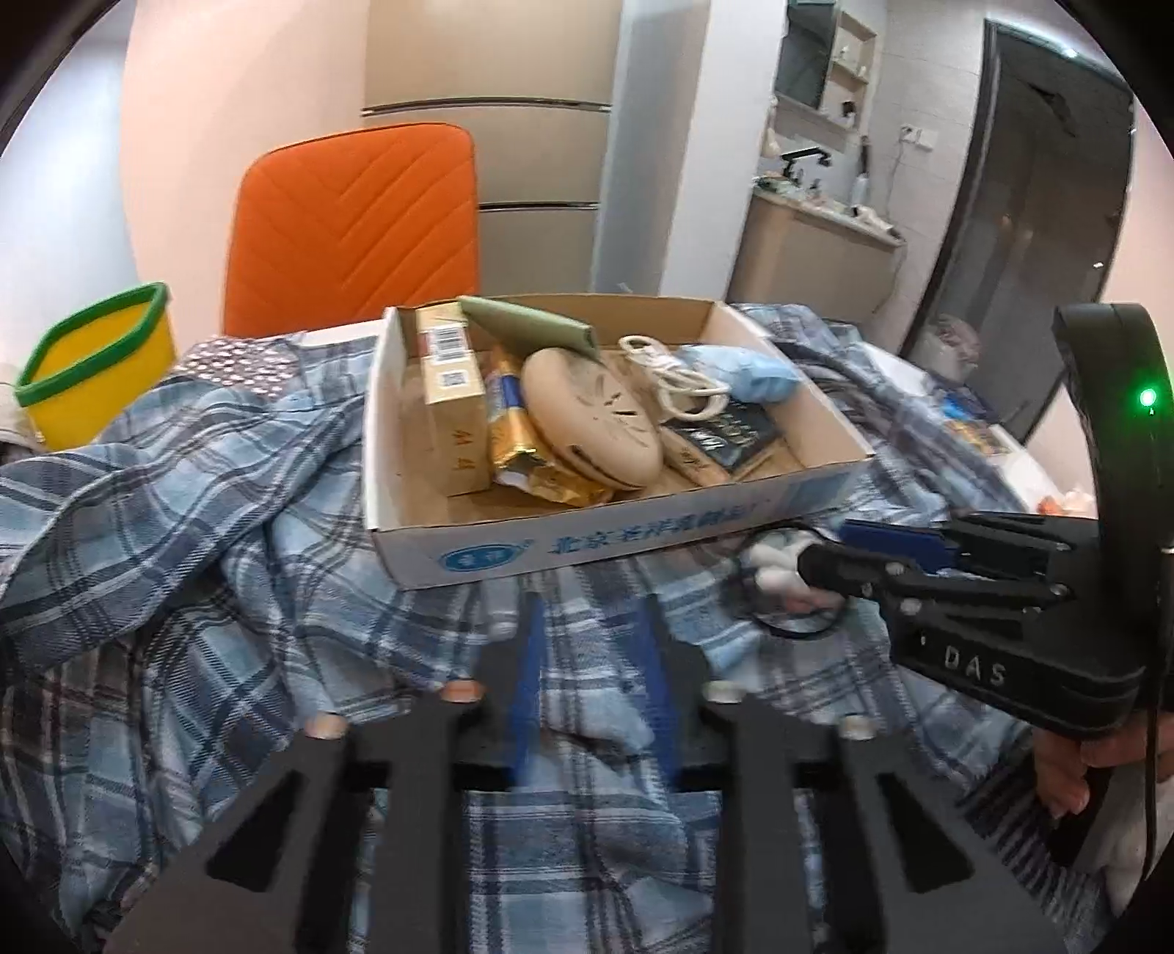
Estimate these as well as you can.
Along the camera's axes, how far is it from the box near (454, 389) to the round beige disc near (593, 422) in each of left/right, up/down and forward/back?
a. right 5.4 centimeters, down 1.1 centimeters and forward 1.7 centimeters b. left 5.4 centimeters, down 1.1 centimeters and forward 1.7 centimeters
-> a
Is the box near (454, 389) narrow enough for a parallel gripper with a 5 centimeters stroke?
a. No b. Yes
-> b
